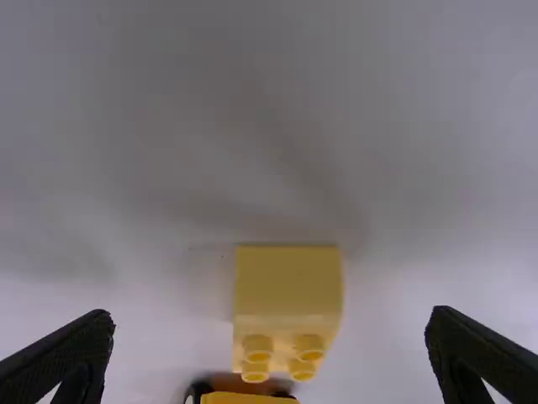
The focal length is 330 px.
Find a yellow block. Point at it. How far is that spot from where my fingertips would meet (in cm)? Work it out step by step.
Where the fingertips would meet: at (272, 326), depth: about 9.5 cm
Yellow block: at (288, 285), depth: about 9.8 cm
Forward = object depth - fingertip depth = 9.8 - 9.5 = 0.3 cm
Right of the fingertips: about 0.5 cm
Down from the fingertips: about -1.1 cm
Straight-line distance = sqrt(forward^2 + right^2 + down^2) = sqrt(0.3^2 + 0.5^2 + (-1.1)^2) = 1.2 cm
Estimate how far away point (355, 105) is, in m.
0.072
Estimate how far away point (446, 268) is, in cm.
11.7
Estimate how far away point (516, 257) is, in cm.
11.5
